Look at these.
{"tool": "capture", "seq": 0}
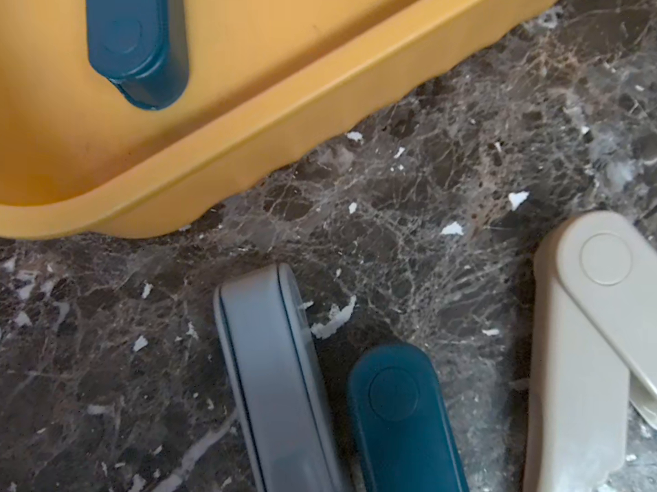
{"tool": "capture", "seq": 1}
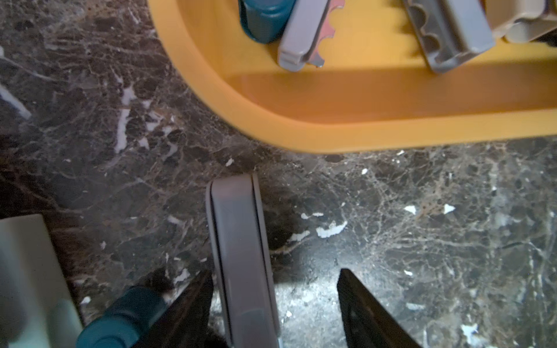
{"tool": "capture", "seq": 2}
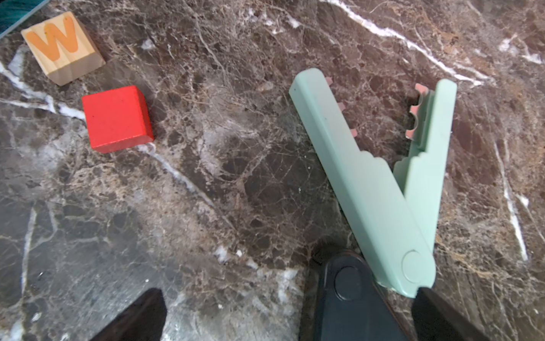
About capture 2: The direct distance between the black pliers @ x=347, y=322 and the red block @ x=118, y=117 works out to 16.5 cm.
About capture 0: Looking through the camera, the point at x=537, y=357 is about 15.8 cm away.
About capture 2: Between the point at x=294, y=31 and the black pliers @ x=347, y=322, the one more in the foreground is the black pliers @ x=347, y=322.
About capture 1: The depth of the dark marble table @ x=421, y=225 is 13.5 cm.
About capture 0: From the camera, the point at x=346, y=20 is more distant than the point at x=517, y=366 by 3.1 cm.
